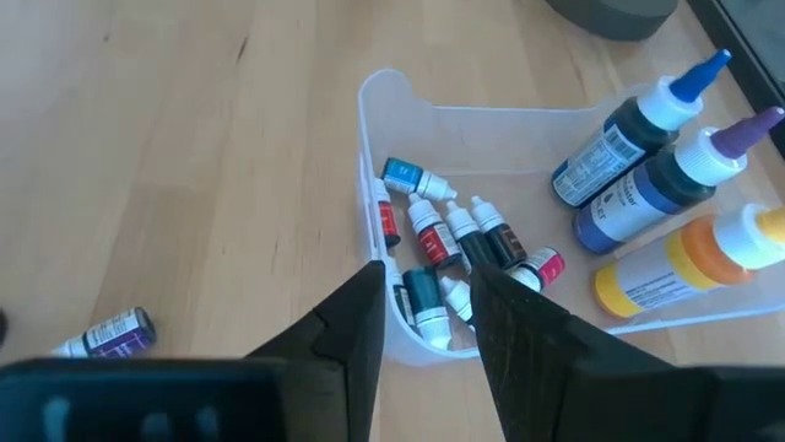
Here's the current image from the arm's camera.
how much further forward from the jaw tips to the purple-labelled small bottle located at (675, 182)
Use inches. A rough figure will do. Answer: Roughly 4 inches ahead of the tips.
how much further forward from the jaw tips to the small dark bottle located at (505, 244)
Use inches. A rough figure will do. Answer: Roughly 5 inches ahead of the tips.
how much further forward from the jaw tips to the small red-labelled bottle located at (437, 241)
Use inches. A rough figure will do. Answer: Roughly 5 inches ahead of the tips.
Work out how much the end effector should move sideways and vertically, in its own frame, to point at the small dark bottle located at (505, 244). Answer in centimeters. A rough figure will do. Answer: Move 6 centimeters right and 4 centimeters down.
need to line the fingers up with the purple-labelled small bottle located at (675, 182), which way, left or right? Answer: Should be right.
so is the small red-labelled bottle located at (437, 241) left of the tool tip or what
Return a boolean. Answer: false
